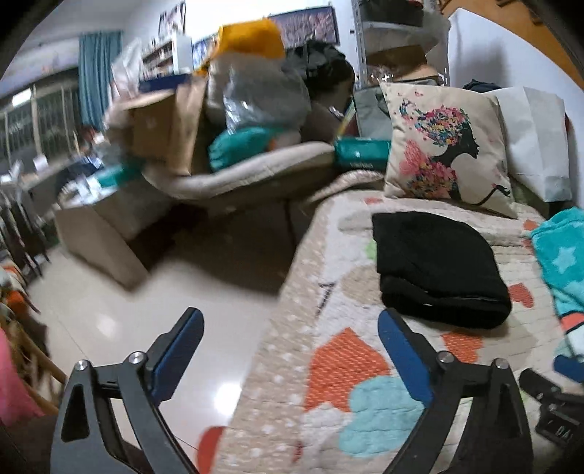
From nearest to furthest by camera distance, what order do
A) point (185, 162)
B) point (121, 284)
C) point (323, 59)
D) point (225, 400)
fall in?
point (225, 400) → point (185, 162) → point (323, 59) → point (121, 284)

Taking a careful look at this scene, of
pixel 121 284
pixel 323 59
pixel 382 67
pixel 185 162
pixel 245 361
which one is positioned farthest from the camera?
pixel 121 284

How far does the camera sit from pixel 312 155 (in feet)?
1.789

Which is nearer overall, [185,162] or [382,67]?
[185,162]

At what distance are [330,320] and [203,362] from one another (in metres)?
0.495

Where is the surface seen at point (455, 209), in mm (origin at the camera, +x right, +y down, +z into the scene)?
(384, -83, 417)

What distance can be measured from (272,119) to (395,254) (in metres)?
0.597

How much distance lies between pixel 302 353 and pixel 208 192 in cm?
54.3

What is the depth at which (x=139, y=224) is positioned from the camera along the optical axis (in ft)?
2.906

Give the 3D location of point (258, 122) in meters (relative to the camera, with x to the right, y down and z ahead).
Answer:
(-0.098, -0.370, 0.601)

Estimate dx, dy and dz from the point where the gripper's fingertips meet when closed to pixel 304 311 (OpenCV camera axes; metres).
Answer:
(0.018, 0.054, 0.163)

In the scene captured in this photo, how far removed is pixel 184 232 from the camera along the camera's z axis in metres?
1.133

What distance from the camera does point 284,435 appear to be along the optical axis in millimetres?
155

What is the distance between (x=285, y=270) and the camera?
0.762 metres

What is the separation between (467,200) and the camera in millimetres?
404

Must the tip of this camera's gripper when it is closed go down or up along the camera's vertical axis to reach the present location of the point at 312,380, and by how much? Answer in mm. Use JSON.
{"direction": "down", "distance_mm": 104}

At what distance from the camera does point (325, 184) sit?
588 mm

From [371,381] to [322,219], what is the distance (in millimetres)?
358

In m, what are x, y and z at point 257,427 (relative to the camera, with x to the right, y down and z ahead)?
(-0.034, 0.187, 0.172)

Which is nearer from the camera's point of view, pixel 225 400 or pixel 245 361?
pixel 225 400

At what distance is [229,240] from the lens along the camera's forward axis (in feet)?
3.674

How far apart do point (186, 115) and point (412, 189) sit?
2.374ft

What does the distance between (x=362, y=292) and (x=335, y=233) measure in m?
0.157

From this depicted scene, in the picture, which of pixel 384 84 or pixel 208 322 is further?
pixel 208 322

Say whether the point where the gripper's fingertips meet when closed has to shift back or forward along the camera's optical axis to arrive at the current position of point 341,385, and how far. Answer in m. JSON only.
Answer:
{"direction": "forward", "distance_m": 0.057}

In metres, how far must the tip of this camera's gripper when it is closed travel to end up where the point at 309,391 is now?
0.129

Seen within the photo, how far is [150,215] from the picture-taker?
0.945m
